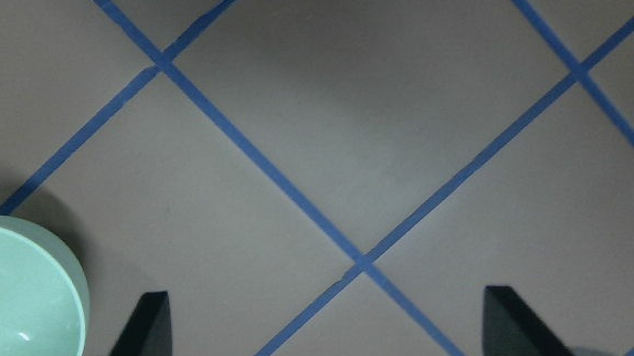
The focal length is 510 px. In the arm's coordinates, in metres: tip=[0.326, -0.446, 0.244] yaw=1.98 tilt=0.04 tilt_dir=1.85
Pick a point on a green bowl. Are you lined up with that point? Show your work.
Green bowl: pixel (7, 285)
Going straight down, the gripper lands at: (288, 150)
Gap right in the picture: about -0.226 m
Gap up in the picture: about -0.101 m
Picture right, in the arm's axes = (cos(yaw), sin(yaw)) = (cos(1.98), sin(1.98)) = (-0.398, 0.917)
Picture up, in the arm's axes = (-sin(yaw), cos(yaw)) = (-0.917, -0.398)
Move = gap right * picture right + gap up * picture up = -0.226 * (-0.398, 0.917) + (-0.101) * (-0.917, -0.398) = (0.183, -0.167) m
New position = tip + move = (0.326, -0.446) + (0.183, -0.167) = (0.509, -0.613) m
Distance to move = sqrt(0.183^2 + (-0.167)^2) = 0.248 m
Lined up (within 0.02 m)? 0.248 >= 0.02, so no
